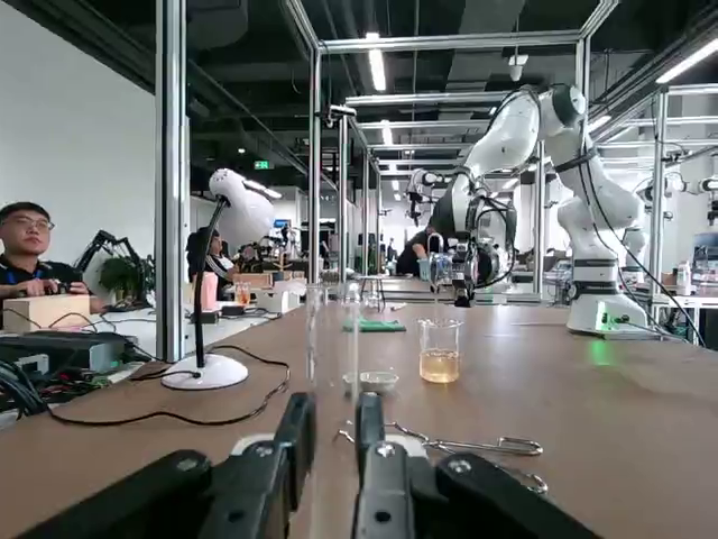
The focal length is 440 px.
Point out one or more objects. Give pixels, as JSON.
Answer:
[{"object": "thin clear glass tube", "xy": [334, 359]}]

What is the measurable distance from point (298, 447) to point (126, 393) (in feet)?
2.129

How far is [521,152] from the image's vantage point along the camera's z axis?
842 mm

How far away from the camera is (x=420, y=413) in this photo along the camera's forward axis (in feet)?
1.927

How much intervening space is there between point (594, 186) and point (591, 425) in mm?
777

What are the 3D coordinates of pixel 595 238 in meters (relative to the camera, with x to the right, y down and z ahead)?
(0.650, -0.103, 1.201)

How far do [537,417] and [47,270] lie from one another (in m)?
2.055

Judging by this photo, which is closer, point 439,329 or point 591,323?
point 439,329

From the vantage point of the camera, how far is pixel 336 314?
14.0 cm

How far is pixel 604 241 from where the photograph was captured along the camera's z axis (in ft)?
3.913

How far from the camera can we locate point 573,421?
1.835 ft

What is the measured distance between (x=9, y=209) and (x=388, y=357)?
1.844m

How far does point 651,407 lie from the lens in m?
0.614

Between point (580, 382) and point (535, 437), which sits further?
point (580, 382)

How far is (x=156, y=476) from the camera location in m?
0.098

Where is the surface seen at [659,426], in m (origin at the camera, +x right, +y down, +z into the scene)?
(0.379, 0.191, 0.548)

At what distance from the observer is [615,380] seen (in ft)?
2.458

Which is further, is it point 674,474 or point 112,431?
point 112,431
